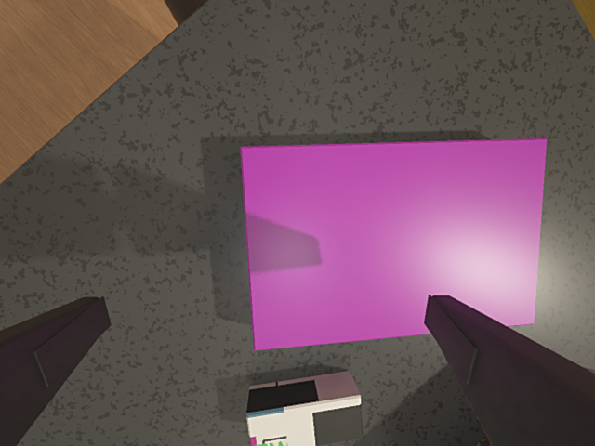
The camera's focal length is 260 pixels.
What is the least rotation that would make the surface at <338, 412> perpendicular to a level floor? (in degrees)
90
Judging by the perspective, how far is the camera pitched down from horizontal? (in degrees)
82
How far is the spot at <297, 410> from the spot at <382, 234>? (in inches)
3.7
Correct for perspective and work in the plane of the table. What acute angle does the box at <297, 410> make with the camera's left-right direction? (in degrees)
5
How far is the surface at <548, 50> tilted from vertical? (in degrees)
90
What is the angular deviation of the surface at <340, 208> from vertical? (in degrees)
90
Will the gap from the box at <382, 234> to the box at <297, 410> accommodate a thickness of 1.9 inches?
no
